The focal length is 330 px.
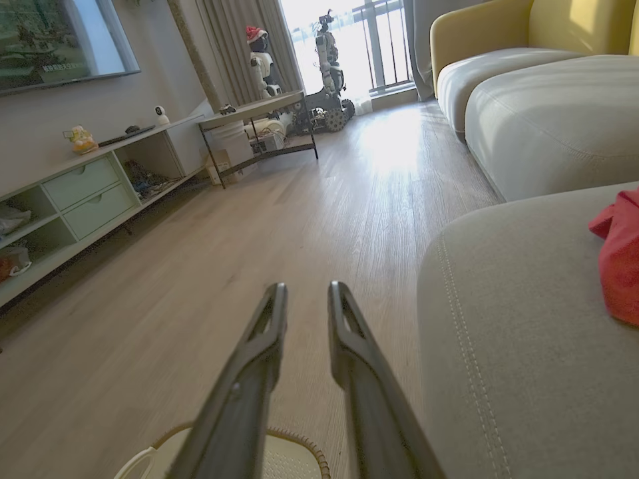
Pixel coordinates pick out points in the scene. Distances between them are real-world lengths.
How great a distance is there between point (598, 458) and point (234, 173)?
2466mm

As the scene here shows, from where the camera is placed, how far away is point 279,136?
2964mm

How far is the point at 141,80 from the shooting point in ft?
7.820

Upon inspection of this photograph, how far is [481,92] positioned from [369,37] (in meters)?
2.684

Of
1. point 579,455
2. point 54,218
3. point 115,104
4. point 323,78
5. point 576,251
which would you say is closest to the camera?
point 579,455

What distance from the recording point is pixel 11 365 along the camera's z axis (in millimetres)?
1061

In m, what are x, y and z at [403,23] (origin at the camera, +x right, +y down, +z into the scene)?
(0.813, -2.107, 3.243)

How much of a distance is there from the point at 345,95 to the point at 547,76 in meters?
2.715

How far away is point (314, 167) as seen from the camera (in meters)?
2.198

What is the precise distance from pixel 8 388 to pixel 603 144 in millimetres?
1620

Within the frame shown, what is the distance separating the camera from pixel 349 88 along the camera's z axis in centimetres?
358.8

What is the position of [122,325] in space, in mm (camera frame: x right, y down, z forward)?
(-675, 297, 1102)

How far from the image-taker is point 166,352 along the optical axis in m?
0.916

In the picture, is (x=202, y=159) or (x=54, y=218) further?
(x=202, y=159)

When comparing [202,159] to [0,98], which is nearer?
[0,98]

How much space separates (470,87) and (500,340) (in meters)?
1.585

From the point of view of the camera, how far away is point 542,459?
0.201m

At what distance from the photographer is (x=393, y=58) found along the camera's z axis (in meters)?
3.499

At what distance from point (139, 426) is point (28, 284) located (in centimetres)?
101.3

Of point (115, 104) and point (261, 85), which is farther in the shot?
point (261, 85)

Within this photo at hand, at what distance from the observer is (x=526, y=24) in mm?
2212

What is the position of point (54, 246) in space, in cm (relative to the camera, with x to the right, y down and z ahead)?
(-127.6, 3.5, 152.0)

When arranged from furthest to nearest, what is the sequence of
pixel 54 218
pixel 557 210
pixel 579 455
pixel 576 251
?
1. pixel 54 218
2. pixel 557 210
3. pixel 576 251
4. pixel 579 455
